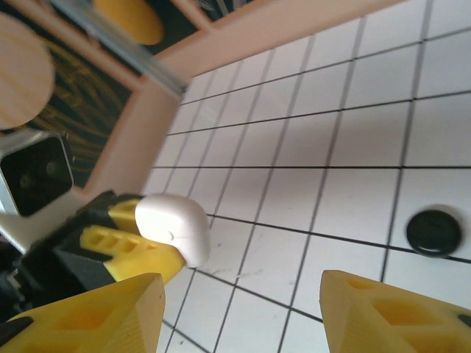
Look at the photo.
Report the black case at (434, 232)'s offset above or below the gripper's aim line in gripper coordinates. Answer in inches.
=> Down by 4.1 in.
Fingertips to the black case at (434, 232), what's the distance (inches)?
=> 10.9 in.
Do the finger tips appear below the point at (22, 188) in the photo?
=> Yes.
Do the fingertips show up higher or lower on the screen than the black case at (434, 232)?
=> Lower.
